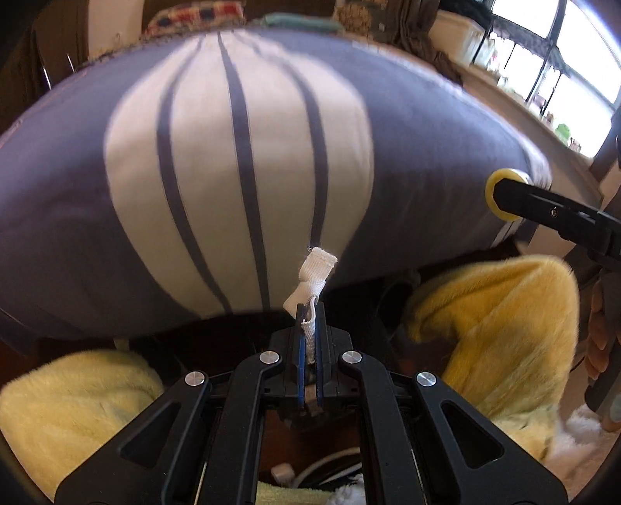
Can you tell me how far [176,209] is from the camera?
0.472ft

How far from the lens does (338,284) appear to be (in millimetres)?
354

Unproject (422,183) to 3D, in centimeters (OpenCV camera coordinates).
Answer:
(10.4, -6.4, 20.3)

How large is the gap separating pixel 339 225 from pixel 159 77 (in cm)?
24.5

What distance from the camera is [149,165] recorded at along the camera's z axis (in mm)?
122

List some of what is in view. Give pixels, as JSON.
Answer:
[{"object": "window", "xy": [562, 58]}]

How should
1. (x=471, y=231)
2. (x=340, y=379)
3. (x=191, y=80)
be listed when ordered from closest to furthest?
(x=340, y=379) → (x=191, y=80) → (x=471, y=231)

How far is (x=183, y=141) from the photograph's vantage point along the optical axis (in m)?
0.126

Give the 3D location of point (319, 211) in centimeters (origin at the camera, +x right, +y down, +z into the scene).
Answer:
(0.6, -3.1, 19.0)

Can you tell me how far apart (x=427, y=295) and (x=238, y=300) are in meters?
0.334

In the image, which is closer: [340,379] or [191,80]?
[340,379]

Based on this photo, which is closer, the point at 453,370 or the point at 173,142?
the point at 173,142

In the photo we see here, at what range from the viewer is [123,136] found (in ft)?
0.363

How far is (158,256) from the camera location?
0.163 meters

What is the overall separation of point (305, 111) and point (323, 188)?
0.195 ft

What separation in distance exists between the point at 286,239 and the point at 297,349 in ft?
0.420

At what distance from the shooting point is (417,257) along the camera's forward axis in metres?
0.338

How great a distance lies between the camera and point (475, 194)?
0.242m
